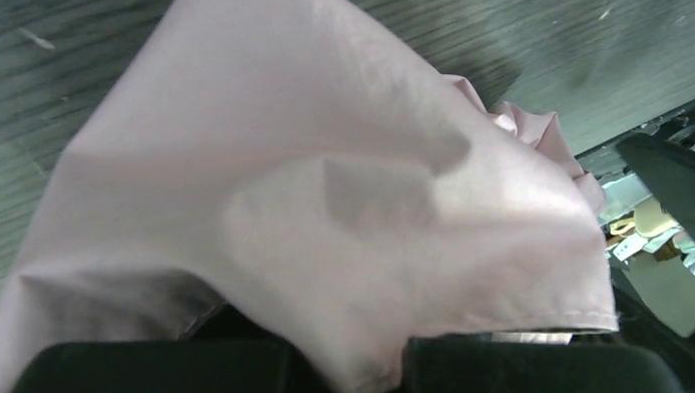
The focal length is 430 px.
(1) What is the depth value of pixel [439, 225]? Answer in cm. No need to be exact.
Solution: 7 centimeters.
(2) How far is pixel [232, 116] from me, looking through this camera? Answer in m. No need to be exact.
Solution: 0.08 meters.
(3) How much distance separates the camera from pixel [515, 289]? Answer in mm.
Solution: 73 millimeters.
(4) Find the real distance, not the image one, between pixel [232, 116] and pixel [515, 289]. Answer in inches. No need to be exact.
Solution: 2 inches.
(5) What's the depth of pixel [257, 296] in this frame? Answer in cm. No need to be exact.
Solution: 6 centimeters.
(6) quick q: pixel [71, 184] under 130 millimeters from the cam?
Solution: Yes.
